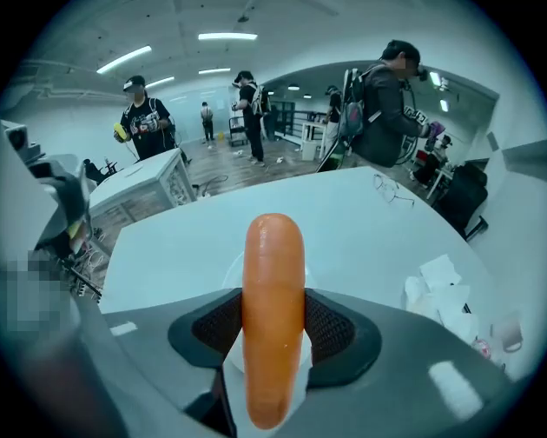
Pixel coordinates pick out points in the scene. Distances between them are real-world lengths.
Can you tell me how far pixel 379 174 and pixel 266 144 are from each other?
3.463m

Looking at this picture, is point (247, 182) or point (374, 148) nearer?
point (374, 148)

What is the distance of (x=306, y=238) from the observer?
0.774 ft

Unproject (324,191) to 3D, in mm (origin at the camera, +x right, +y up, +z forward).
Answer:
(143, 78, 355)

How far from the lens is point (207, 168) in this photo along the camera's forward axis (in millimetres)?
2344

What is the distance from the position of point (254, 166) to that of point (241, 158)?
0.547 metres

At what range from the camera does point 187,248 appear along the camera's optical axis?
0.221 m

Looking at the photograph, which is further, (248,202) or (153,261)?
(248,202)

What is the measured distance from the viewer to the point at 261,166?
2.302m

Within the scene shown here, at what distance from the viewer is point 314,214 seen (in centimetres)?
28.5

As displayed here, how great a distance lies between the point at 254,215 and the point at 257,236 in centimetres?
19.2

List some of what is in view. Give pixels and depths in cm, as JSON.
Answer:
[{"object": "orange sausage", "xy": [274, 293], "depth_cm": 8.2}]

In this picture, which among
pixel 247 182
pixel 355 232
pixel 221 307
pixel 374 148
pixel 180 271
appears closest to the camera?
pixel 221 307

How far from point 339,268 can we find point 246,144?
3.797m

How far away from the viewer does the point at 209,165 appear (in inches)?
95.43

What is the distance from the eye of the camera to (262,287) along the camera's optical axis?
84 mm

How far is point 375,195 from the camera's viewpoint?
1.150 feet

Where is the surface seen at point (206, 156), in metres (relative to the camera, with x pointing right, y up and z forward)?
(-1.625, 1.510, 2.831)
